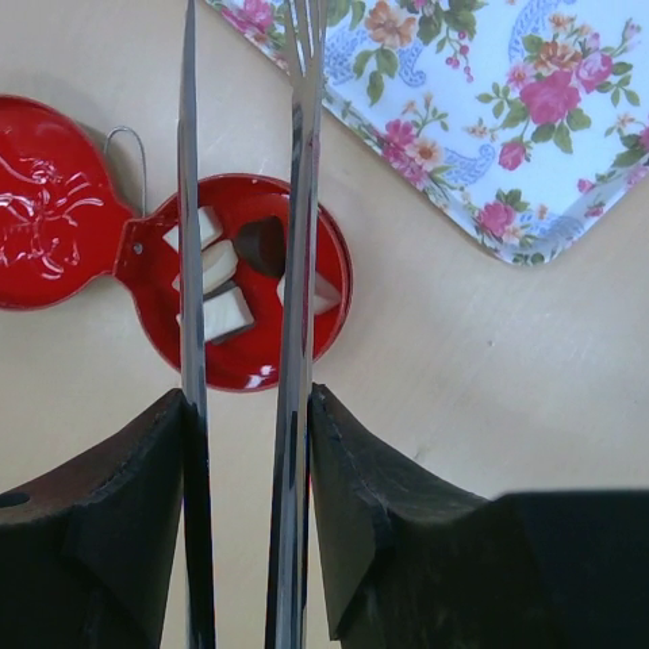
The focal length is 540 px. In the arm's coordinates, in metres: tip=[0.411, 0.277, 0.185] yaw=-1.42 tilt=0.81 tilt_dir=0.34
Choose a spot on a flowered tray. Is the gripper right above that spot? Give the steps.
Flowered tray: pixel (525, 111)
Spot straight below the gripper: (309, 343)
Gap right in the image ≈ 0.106 m
Gap up in the image ≈ 0.112 m
Image right, in the arm's axes = (cos(yaw), sin(yaw)) = (cos(-1.42), sin(-1.42)) = (0.150, -0.989)
Image up, in the arm's axes = (-sin(yaw), cos(yaw)) = (0.989, 0.150)
Move = gap right × image right + gap up × image up = 0.106 × (0.150, -0.989) + 0.112 × (0.989, 0.150) = (0.127, -0.088) m
Goal = tip + move = (0.411, 0.277) + (0.127, -0.088) = (0.538, 0.189) m
Distance to move = √(0.127² + (-0.088)²) = 0.155 m
Lined up (within 0.02 m)? 0.155 ≥ 0.02, so no
